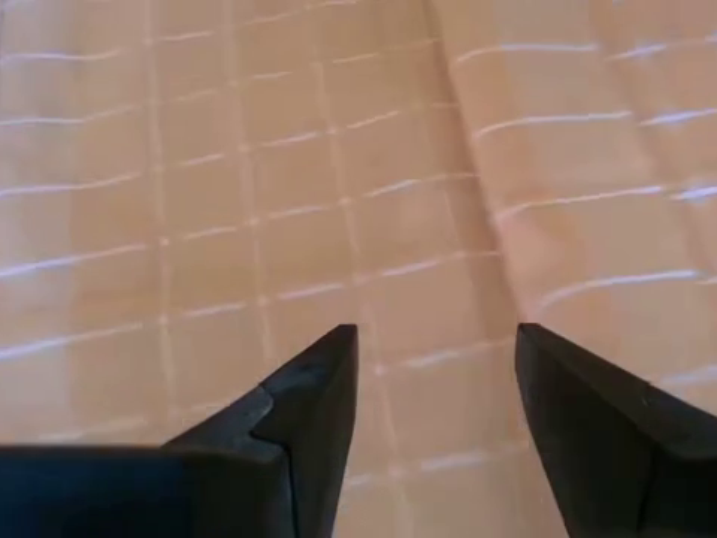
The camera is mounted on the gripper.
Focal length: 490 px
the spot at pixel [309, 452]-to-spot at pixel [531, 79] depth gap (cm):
12
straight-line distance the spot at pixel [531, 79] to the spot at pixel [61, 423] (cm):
20
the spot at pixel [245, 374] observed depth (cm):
16
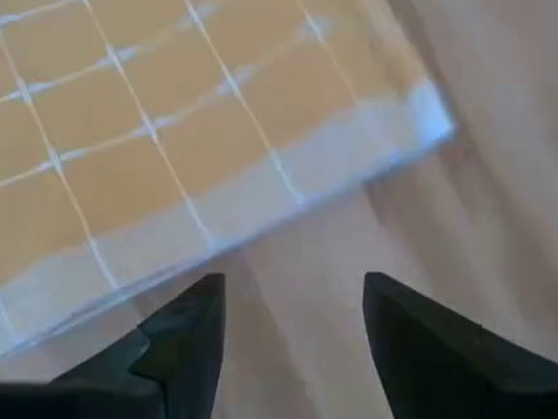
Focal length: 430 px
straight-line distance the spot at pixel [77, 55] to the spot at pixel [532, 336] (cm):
21
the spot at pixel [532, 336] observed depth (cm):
17
